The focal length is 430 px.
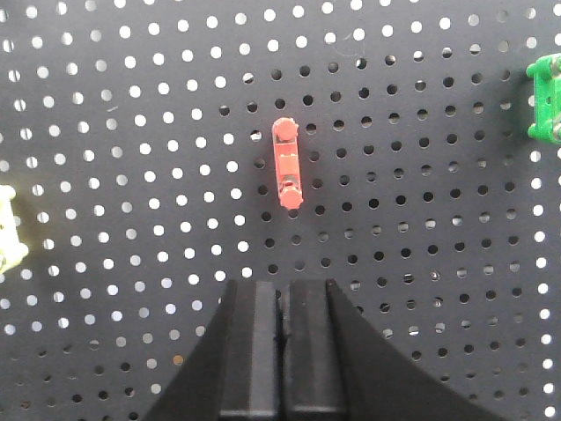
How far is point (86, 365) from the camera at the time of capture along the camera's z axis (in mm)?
274

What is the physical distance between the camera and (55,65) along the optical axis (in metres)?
0.248

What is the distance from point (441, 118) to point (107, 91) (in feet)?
0.636

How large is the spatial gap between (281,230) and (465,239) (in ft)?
0.365

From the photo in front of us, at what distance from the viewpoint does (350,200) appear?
0.262 metres

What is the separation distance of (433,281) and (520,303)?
0.181 feet

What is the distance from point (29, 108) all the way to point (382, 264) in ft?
0.742

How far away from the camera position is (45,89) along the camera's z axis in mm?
250

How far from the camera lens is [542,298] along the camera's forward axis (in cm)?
27.4

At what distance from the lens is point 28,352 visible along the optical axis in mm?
273

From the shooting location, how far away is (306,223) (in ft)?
0.868

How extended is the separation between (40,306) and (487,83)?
29.6 centimetres

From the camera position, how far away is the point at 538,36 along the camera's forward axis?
0.827 ft

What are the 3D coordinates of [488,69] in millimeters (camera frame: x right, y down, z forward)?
(120, -82, 254)

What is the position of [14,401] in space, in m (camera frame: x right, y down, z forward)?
(-0.165, 0.118, 0.277)

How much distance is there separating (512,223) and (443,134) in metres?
0.069

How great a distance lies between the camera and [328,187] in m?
0.261

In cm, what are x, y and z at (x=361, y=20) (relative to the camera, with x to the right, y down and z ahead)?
(4.6, -10.8, 24.8)
